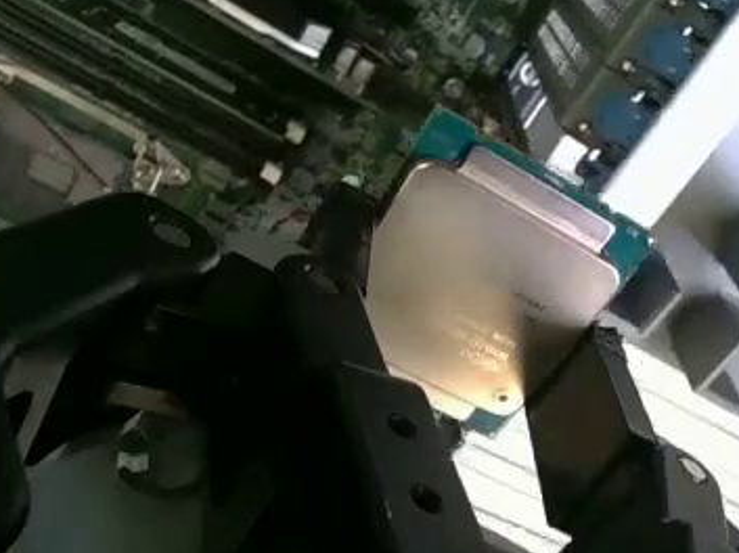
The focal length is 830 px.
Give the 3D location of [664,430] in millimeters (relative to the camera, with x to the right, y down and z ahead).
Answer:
(165, 86, 446)

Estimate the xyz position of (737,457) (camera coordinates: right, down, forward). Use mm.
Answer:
(212, 104, 454)

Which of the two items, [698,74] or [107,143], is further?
[107,143]

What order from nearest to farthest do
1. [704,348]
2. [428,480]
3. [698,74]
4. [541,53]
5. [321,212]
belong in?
[428,480] → [321,212] → [698,74] → [541,53] → [704,348]

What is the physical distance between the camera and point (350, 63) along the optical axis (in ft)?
0.924

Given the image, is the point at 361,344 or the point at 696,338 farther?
the point at 696,338

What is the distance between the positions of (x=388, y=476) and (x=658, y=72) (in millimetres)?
173

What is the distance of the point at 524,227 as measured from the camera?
0.442 ft

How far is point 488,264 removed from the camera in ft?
0.455

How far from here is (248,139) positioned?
13.76 inches

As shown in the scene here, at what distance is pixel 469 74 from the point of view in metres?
0.340

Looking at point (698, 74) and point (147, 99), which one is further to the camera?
point (147, 99)

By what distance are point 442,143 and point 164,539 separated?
289mm

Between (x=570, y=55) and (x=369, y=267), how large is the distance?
0.161 m

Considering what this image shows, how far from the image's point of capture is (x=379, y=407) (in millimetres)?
87

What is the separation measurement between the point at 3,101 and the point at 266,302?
29.1 cm

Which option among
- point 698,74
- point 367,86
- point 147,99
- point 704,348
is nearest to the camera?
point 698,74

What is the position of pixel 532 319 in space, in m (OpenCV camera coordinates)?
(0.029, 0.008, 0.143)

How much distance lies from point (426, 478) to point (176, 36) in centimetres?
29.6

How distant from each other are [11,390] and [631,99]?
184 mm

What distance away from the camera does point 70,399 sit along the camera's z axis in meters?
0.099

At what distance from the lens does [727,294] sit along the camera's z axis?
398 millimetres

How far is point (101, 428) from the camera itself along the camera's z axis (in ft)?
0.329
